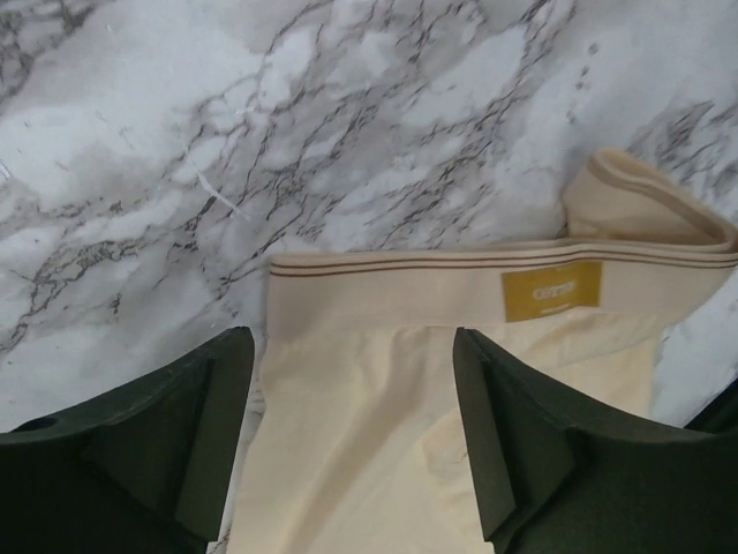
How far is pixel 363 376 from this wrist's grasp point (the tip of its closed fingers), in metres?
0.074

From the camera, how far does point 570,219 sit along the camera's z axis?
9.45 inches

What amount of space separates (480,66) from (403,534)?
24.5cm

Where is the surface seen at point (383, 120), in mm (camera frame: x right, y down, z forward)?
(5, -70, 195)

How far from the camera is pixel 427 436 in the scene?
0.238 meters

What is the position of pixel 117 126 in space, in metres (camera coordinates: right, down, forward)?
(-0.091, -0.055, 0.159)

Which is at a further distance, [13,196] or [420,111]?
[420,111]

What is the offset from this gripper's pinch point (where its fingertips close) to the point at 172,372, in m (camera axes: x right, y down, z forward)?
(-0.039, 0.002, -0.047)

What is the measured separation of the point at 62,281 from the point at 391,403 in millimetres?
151

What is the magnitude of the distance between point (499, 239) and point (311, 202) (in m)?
0.100

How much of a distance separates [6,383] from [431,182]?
187 mm

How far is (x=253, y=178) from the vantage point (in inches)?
7.07

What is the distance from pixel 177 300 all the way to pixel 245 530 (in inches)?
4.54

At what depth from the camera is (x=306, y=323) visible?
7.67 inches

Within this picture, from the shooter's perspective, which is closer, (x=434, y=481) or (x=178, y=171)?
(x=178, y=171)

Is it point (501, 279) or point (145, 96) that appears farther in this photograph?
point (501, 279)

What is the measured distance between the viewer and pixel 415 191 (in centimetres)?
20.8

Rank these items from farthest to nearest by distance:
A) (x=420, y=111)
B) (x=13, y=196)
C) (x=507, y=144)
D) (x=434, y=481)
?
(x=434, y=481) > (x=507, y=144) > (x=420, y=111) > (x=13, y=196)

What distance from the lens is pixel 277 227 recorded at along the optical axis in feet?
0.615

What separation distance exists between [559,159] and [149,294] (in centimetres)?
20.6

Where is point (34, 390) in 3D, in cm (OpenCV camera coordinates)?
(-12.6, 4.0, 16.6)

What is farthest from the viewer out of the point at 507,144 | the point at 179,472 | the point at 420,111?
the point at 507,144

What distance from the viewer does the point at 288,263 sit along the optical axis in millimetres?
191

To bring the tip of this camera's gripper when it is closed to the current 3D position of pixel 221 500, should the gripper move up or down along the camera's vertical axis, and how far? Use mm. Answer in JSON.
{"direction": "down", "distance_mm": 39}

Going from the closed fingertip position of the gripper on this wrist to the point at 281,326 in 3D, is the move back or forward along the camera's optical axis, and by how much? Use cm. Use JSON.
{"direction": "forward", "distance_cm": 4.3}

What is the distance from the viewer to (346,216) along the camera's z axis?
0.198 meters

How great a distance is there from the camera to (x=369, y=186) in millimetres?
199
